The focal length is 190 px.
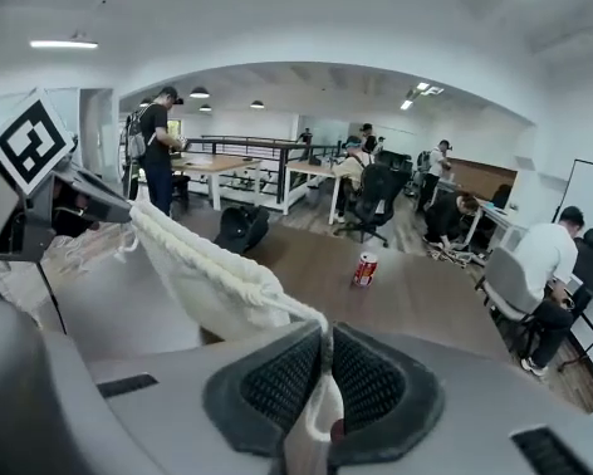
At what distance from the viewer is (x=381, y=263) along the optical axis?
61.5cm

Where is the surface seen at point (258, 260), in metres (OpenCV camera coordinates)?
(-0.120, 0.072, 0.594)

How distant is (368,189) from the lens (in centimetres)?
182.7

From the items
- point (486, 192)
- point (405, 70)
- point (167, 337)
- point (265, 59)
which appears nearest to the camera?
point (167, 337)

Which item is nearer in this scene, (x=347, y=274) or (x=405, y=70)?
(x=347, y=274)

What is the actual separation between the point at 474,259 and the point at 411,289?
246.6cm

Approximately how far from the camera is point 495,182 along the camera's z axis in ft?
7.322

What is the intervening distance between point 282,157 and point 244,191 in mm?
1082

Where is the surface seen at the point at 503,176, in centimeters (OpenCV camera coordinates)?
(358.7, -105.6, 202.7)

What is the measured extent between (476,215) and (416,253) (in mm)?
1226

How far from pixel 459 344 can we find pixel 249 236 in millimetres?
613

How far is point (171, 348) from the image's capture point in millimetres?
318

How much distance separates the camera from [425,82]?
1555 mm

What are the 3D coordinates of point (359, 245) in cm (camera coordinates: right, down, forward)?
(24.9, 3.4, 71.5)

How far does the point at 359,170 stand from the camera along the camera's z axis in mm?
2011

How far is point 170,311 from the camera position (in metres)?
0.399

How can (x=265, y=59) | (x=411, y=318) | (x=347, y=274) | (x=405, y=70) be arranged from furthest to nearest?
(x=265, y=59) → (x=405, y=70) → (x=347, y=274) → (x=411, y=318)

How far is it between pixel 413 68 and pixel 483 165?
2.808m

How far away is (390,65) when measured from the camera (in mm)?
1540

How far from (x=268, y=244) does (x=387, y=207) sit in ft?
5.416

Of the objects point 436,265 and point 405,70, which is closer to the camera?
point 436,265

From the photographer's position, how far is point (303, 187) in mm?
3784
